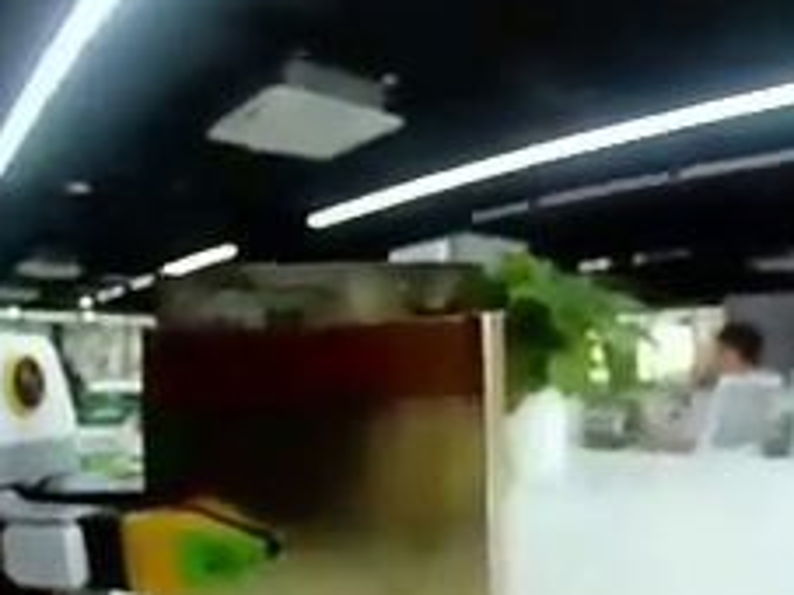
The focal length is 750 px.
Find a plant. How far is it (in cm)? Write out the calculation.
Pixel: (571, 327)
Endpoints: (562, 270), (574, 392)
Size in the image = √((574 − 562)² + (392 − 270)²) = 123 px
True size ≈ 16.4 cm
Distance from the camera = focal length × true size / size in the image = 750 × 16.4 / 123 = 100.0 cm
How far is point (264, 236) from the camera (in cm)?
602.6
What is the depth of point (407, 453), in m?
0.226
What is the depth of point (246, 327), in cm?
23.7
